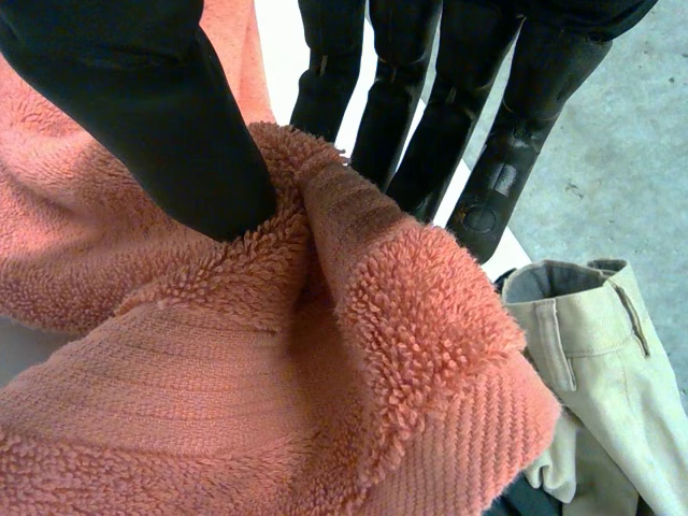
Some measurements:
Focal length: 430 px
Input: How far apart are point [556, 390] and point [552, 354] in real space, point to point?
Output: 2.2 cm.
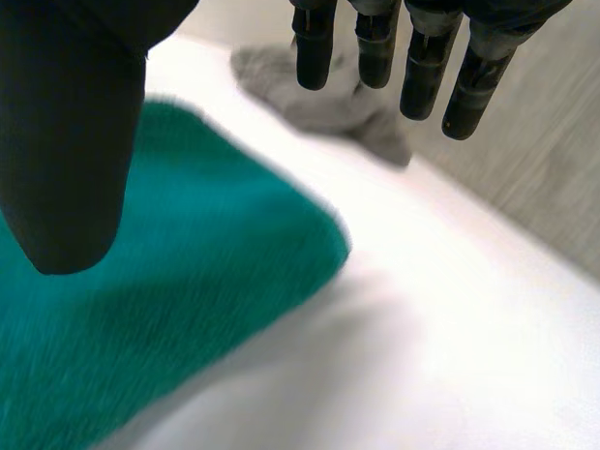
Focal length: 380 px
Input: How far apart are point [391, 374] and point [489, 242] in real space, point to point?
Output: 29.0 cm.
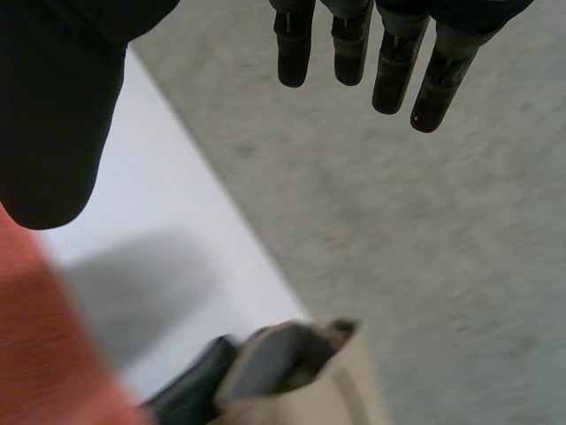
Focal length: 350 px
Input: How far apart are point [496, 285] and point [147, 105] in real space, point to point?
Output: 60.0 cm.
